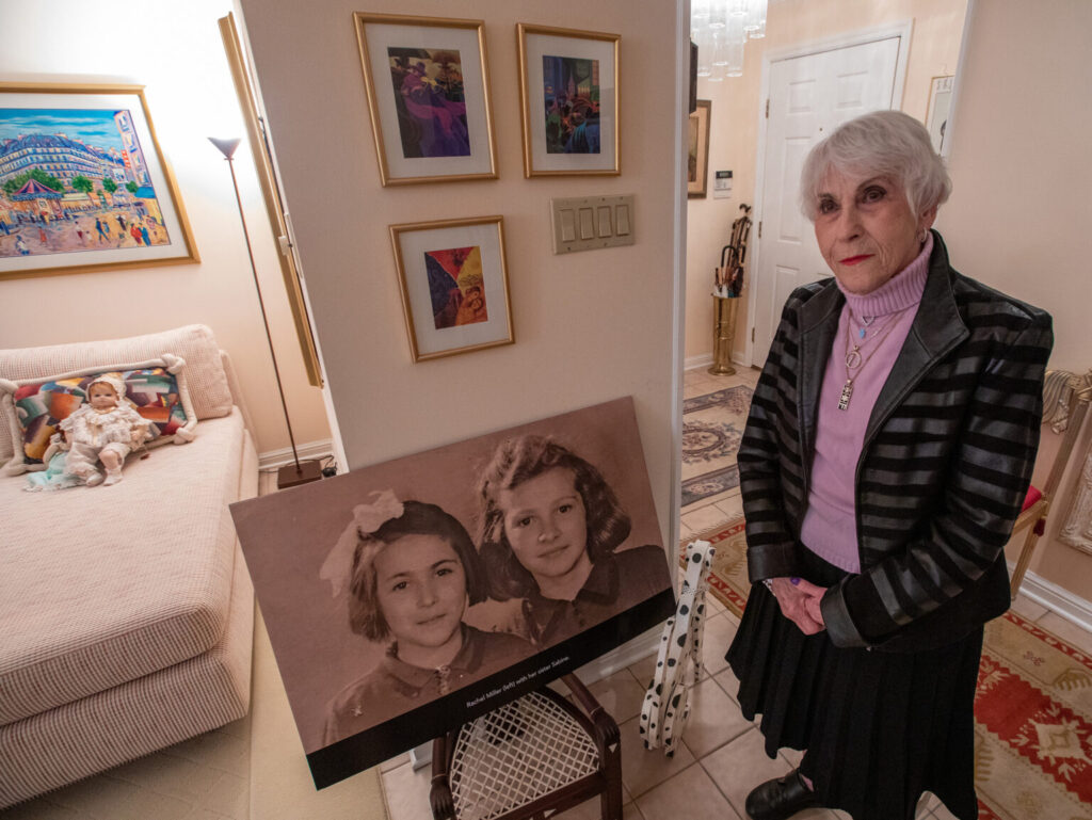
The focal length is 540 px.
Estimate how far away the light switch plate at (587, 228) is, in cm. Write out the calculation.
Endpoints: (552, 224), (634, 224)
Real span ≈ 18.2 cm
Span in the image = 634 - 552 = 82 px
Distance from the camera = focal length × real span / span in the image = 540 × 18.2 / 82 = 119.9 cm
